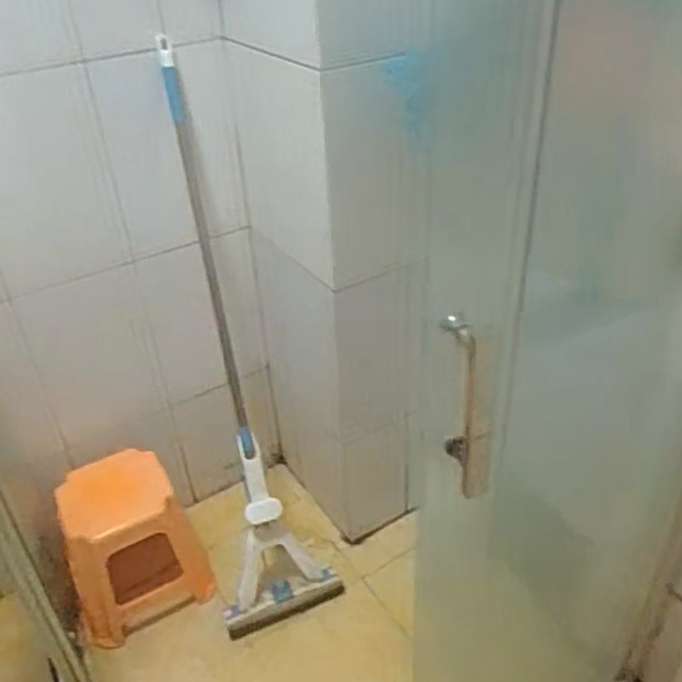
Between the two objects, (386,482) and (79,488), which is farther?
(386,482)

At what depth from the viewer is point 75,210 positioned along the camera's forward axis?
4.588 feet

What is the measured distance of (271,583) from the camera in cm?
159.5

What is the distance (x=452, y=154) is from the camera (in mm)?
1174

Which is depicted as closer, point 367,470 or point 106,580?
point 106,580

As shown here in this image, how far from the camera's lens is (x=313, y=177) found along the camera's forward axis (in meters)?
1.38

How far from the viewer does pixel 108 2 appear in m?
1.22

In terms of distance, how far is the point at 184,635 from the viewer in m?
1.53

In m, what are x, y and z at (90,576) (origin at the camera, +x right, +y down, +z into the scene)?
(-0.539, 0.506, 1.454)

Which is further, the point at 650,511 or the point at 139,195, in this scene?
the point at 139,195

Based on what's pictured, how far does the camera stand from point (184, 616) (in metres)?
1.56

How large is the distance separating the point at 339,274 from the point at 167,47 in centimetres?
55.8

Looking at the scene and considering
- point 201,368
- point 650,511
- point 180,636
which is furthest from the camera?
point 201,368

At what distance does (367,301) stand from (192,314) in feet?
1.48

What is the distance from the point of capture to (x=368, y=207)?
1.36 meters

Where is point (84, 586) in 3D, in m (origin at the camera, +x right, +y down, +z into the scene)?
(-0.557, 0.533, 1.468)

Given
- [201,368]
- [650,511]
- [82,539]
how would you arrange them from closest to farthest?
[650,511] → [82,539] → [201,368]

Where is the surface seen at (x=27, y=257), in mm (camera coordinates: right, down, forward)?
(-638, -169, 1377)

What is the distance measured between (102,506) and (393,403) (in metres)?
0.68

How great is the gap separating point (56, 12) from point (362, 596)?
1.39 m

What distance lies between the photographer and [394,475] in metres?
1.65

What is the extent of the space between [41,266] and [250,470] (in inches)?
23.99

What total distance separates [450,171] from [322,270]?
0.40 meters
